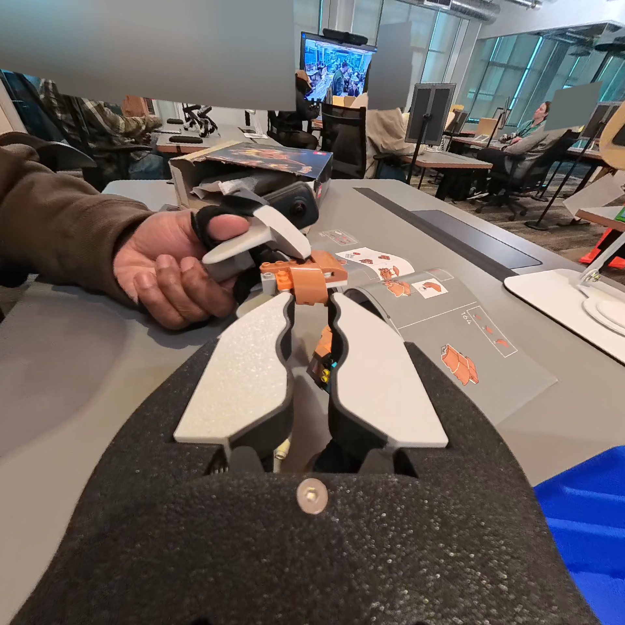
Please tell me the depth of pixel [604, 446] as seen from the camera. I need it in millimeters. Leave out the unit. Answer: 191
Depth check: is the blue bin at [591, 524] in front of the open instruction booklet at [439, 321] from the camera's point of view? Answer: Yes
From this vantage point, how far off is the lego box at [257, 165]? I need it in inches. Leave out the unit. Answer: 18.3
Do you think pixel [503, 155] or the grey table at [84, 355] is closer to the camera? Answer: grey table at [84, 355]
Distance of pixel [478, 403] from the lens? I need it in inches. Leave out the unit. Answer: 8.1
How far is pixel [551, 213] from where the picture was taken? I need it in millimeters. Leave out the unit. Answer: 3679
